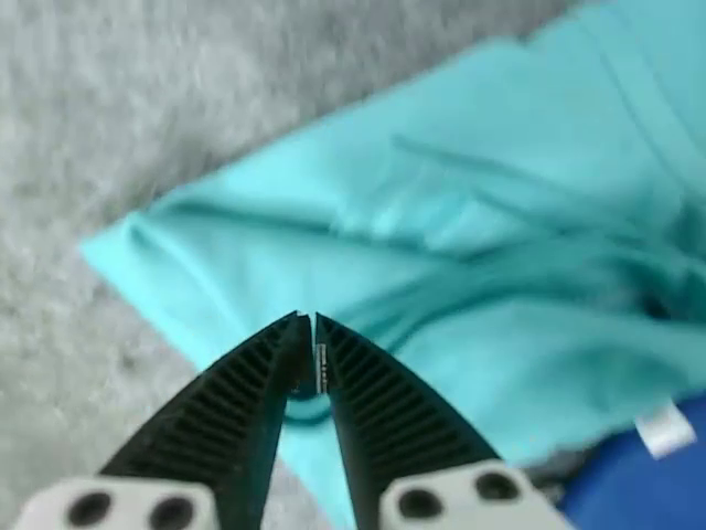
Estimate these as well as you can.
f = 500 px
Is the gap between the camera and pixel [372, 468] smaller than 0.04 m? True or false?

false

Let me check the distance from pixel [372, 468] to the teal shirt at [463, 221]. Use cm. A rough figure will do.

8 cm

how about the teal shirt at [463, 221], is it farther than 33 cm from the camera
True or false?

false

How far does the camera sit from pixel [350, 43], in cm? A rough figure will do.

13 cm

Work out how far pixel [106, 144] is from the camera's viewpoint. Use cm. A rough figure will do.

15 cm

